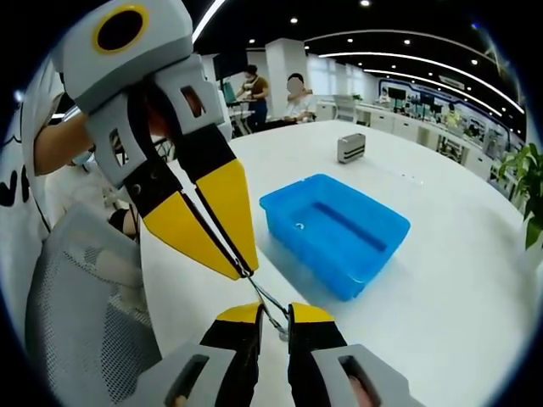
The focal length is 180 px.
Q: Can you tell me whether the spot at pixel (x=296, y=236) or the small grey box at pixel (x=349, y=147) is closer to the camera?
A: the spot at pixel (x=296, y=236)
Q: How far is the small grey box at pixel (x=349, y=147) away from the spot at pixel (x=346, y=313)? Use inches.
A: 16.1 inches
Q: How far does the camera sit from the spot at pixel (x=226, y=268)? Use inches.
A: 3.2 inches
